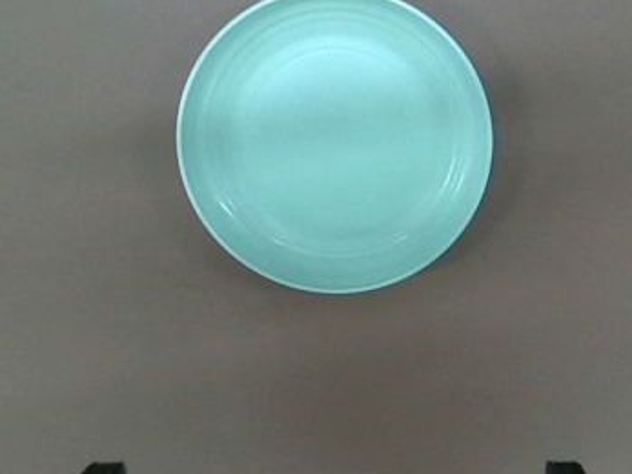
**Is the surface at column 186, row 179 nearer to the point the photo was taken from than the surface at column 0, row 370? True or false?**
True.

**Is the green plate at column 332, row 137 nearer to the point the photo was taken from than the surface at column 521, row 449? True or false?**
True.

**Is the surface at column 567, row 2 nearer to the point the photo was taken from than the surface at column 405, row 318? True or false?**
True.

**What's the distance to the surface at column 75, row 81 from the camera position, in m? A rough figure will do. Leave out the unit.**
0.46

**depth of the surface at column 31, row 216
(in m) A rough figure will do. Leave out the unit.**
0.50

**Tell me the distance between the green plate at column 332, row 137 and the surface at column 405, row 318. (in m) A rough figure will do. Leave out the unit.**
0.14

